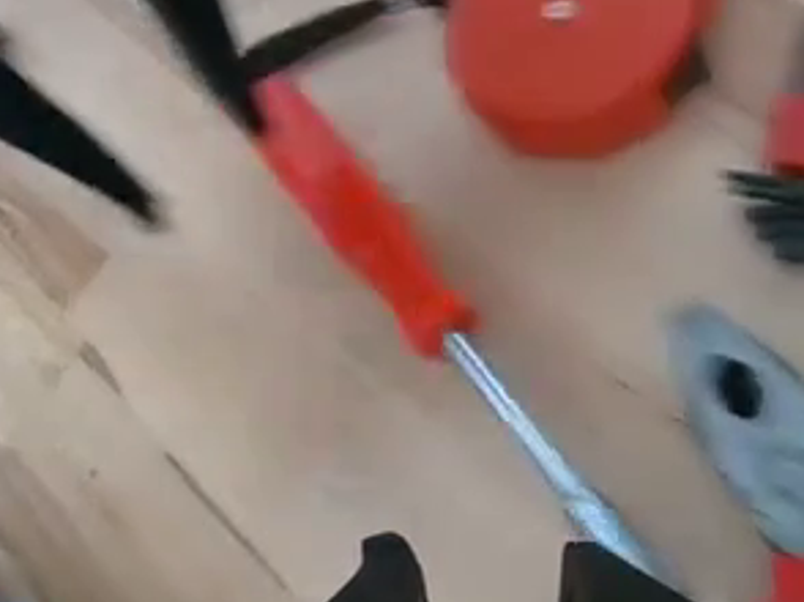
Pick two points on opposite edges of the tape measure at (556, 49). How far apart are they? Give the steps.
Real size ≈ 5.7 cm
Edge pixels: (447, 49), (698, 49)
Size in pixels = 698 − 447 = 251 px
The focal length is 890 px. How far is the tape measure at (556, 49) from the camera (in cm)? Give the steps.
Depth = focal length × real size ÷ size in pixels = 890 × 5.7 ÷ 251 = 20.2 cm
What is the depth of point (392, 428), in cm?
21.9
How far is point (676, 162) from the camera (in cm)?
20.4
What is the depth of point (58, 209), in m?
0.281
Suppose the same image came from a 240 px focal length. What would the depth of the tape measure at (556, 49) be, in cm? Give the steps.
Depth = focal length × real size ÷ size in pixels = 240 × 5.7 ÷ 251 = 5.5 cm
